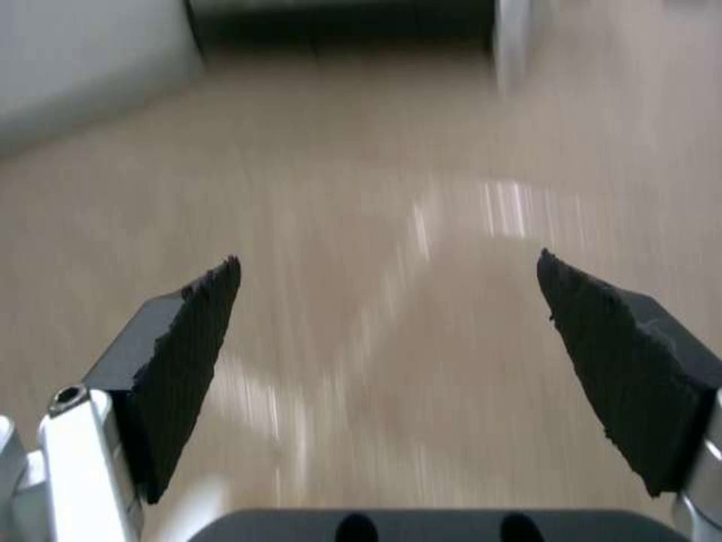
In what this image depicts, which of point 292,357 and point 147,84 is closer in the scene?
point 292,357

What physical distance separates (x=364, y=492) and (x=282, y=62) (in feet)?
6.555

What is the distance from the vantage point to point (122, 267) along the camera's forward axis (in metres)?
0.877

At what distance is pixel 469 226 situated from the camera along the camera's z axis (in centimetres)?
83.5

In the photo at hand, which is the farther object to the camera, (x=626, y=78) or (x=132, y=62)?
(x=132, y=62)

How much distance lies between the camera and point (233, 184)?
43.58 inches

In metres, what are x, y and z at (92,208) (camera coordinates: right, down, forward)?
(-0.817, -0.136, 1.102)

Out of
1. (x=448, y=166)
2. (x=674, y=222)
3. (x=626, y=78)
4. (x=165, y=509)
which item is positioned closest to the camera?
(x=165, y=509)

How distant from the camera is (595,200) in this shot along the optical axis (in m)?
0.849

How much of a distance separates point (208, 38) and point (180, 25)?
0.587 feet

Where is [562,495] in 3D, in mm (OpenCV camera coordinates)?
(242, 207, 443)

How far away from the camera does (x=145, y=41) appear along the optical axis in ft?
7.228

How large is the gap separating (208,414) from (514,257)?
608 millimetres

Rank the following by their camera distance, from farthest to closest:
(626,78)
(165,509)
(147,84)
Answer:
(147,84) → (626,78) → (165,509)

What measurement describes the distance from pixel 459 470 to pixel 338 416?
0.590ft

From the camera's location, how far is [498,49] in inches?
63.48

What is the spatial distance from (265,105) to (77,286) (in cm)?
95.1

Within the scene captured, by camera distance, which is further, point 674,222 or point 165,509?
point 674,222

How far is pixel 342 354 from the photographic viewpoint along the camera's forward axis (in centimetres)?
62.8

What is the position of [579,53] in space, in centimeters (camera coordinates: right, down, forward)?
(95.2, -71.1, 160.8)

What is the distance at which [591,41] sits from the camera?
169.1 centimetres

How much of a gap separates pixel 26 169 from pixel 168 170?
2.054 feet

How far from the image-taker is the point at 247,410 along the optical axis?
1.881ft
